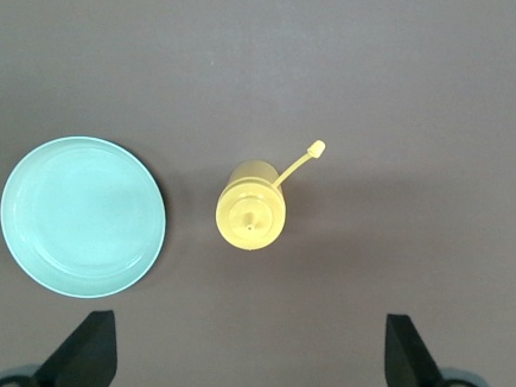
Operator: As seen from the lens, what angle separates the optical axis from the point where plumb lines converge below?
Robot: 12 deg
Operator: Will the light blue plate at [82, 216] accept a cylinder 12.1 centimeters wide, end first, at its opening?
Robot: yes
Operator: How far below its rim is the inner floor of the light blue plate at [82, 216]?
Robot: 1.8 centimeters
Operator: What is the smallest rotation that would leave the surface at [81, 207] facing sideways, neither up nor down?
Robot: 89 deg
